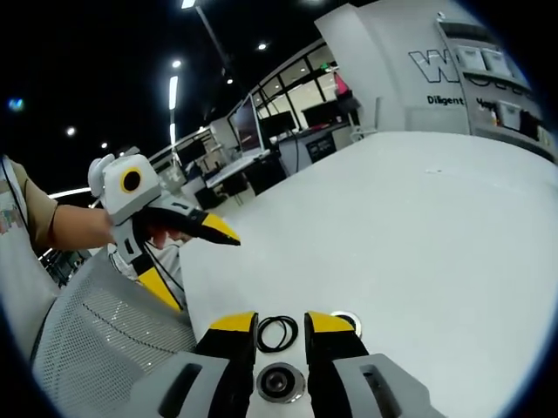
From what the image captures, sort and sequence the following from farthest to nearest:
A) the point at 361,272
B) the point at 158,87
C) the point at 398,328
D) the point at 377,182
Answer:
the point at 158,87, the point at 377,182, the point at 361,272, the point at 398,328

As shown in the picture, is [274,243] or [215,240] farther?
[274,243]

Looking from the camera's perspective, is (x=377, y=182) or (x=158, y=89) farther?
(x=158, y=89)

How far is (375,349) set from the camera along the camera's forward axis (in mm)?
124

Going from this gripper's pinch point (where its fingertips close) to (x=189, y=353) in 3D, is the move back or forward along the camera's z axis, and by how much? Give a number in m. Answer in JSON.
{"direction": "back", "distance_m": 0.072}

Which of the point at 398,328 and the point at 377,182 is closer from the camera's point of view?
the point at 398,328

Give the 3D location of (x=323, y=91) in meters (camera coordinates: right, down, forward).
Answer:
(0.708, -2.206, 2.503)

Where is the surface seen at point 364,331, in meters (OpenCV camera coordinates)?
(0.082, 0.109, 0.145)

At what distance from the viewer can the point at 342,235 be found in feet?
0.931

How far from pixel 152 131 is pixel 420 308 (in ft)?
14.060

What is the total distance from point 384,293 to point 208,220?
0.212 m

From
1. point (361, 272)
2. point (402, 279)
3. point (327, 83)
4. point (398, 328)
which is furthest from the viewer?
point (327, 83)

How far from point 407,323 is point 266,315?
16.3cm

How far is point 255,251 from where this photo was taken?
0.334m

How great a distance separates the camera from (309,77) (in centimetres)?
248.1

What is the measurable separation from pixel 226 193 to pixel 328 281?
2.975 metres

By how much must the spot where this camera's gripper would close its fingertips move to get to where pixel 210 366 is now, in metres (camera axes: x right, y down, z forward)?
(-0.031, -0.007, -0.076)

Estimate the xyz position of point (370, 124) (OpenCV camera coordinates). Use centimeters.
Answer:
(105.2, -112.8, 176.7)

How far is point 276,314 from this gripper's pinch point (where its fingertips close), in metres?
0.093

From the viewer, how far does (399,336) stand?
0.122 metres

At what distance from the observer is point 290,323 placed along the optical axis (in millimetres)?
184

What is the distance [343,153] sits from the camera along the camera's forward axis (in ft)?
2.277

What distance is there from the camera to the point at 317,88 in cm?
253.4

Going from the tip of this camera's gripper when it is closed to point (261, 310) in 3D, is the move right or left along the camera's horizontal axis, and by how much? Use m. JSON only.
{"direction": "left", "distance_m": 0.030}

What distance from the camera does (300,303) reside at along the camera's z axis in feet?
0.675

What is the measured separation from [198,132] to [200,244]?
163.15 inches

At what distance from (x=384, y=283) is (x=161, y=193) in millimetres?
297
